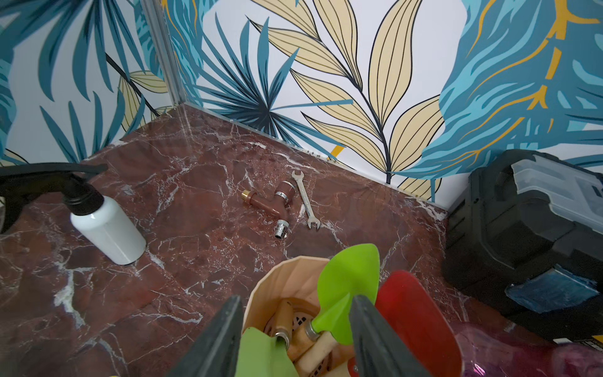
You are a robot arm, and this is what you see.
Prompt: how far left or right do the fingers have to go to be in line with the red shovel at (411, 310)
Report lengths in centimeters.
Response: Best guess: 8.3 centimeters to the right.

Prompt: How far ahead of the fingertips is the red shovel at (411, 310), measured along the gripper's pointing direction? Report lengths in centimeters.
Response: 3.8 centimeters in the pointing direction.

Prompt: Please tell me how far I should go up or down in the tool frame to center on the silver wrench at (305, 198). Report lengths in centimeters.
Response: For the arm to point straight at the silver wrench at (305, 198), its up/down shift in the tool frame is 13.6 centimeters down.

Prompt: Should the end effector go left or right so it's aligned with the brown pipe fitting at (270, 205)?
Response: For the brown pipe fitting at (270, 205), it's left.

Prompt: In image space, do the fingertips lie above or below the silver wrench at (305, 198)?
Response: The fingertips appear below the silver wrench at (305, 198) in the image.

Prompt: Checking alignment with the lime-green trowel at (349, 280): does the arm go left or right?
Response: I'd say right.

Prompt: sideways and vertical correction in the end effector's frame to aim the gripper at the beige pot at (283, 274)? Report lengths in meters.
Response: The sideways and vertical offset from the gripper's axis to the beige pot at (283, 274) is 0.017 meters to the left and 0.114 meters down.

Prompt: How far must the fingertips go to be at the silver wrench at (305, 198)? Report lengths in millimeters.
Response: It's 357 millimeters.

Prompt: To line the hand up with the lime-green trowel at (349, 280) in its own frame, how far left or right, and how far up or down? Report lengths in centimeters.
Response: Aligning the claw with the lime-green trowel at (349, 280) in gripper coordinates takes 5.4 centimeters to the right and 9.5 centimeters down.

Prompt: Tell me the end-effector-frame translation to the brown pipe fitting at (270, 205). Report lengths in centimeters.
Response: Go 5.3 centimeters to the left, 12.7 centimeters down and 28.8 centimeters forward.

